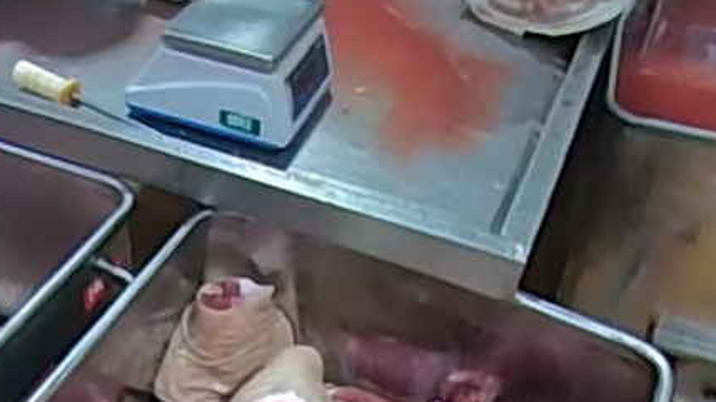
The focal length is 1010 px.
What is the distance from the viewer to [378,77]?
5.417 feet

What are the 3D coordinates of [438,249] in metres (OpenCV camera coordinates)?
(0.099, 0.063, 1.318)

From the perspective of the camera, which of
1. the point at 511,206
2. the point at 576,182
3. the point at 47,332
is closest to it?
the point at 47,332

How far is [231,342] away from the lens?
1371 mm

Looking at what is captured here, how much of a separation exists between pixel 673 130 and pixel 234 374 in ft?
2.727

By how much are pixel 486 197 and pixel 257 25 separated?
39.7cm

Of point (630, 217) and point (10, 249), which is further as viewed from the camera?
point (630, 217)

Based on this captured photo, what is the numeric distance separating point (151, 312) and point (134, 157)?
8.92 inches

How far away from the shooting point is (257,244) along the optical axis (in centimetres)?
143.6

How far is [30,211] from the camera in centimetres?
161.5

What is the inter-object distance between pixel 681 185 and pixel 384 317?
64.5 centimetres

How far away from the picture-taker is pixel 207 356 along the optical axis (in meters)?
1.371

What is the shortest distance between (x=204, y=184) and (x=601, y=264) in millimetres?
877

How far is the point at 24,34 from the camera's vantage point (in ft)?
5.698

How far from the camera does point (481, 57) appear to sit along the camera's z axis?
6.011ft

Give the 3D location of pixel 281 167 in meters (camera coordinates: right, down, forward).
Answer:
(-0.107, -0.046, 1.405)

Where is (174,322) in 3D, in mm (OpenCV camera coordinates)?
(-259, 172, 1409)

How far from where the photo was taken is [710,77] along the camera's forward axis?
2141 mm

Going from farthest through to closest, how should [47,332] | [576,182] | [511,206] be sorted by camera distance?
[576,182] → [511,206] → [47,332]

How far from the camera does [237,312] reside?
4.493 ft

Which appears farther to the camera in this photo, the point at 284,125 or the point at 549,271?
the point at 549,271

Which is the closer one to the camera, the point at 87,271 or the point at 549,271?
the point at 87,271

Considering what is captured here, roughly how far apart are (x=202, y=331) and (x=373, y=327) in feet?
0.930
